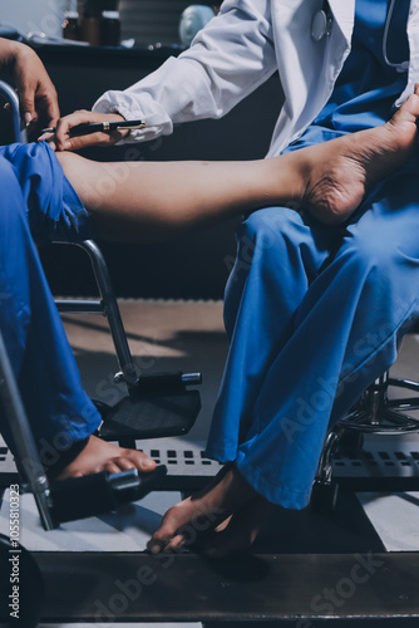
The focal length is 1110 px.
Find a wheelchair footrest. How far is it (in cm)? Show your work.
Position in the image: (152, 415)
Opposite edges: (100, 427), (200, 405)
Apparent span = √((200 − 100)² + (427 − 405)²) = 102 px
Real span ≈ 20.0 cm
Distance = focal length × real span ÷ apparent span = 1110 × 20.0 ÷ 102 = 217.6 cm
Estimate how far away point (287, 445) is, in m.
2.001
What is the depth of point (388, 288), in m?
2.021
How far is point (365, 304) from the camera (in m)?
2.027
